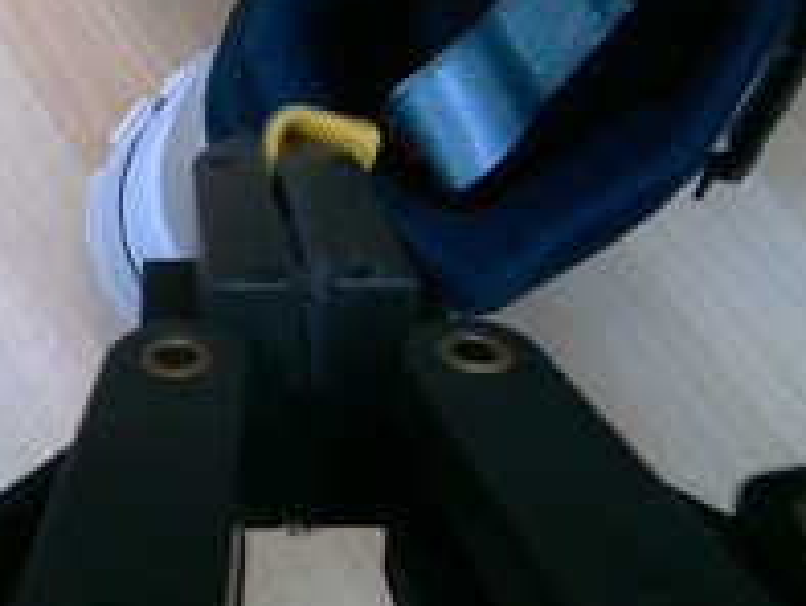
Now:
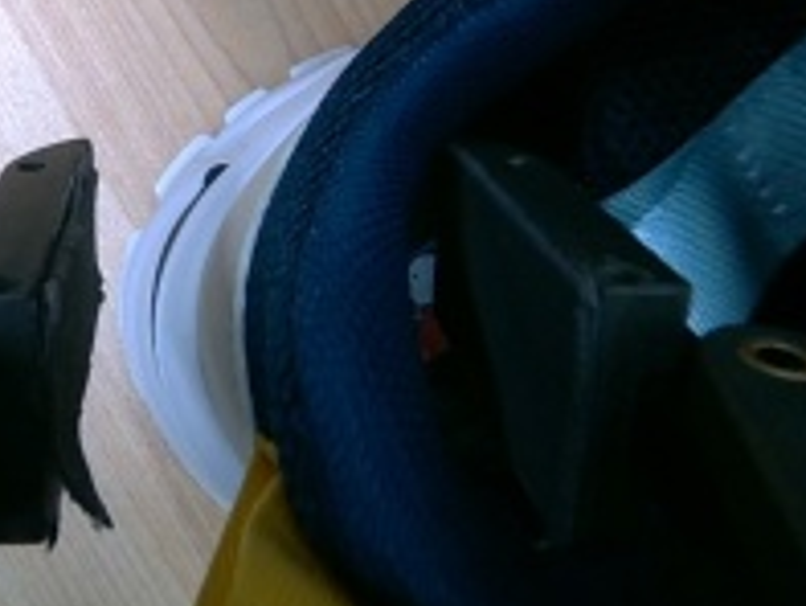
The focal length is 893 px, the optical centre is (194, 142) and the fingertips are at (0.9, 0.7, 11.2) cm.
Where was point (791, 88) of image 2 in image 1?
out of view
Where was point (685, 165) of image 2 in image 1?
[472, 41]
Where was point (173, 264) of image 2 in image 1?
[134, 168]
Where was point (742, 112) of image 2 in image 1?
[506, 5]
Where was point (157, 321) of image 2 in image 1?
[124, 208]
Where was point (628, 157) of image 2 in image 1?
[440, 34]
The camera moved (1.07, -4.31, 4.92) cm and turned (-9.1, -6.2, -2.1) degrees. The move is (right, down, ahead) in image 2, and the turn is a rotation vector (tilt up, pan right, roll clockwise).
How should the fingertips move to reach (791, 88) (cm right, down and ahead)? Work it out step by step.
Match in image 1: out of view, so can't triangulate
Estimated depth ≈ 12.8 cm
Right of the camera = (x - centre x) · depth / focal length = (791 - 194) · 12.8 / 893 = 8.6 cm
Down from the camera = (y - centre y) · depth / focal length = (88 - 142) · 12.8 / 893 = -0.8 cm
From the fingertips = (right, down, depth) - fingertips = (8.6, -0.8, 12.8) - (0.9, 0.7, 11.2) = (7.7, -1.5, 1.6) cm
Would closing now pinch that exact spot? no
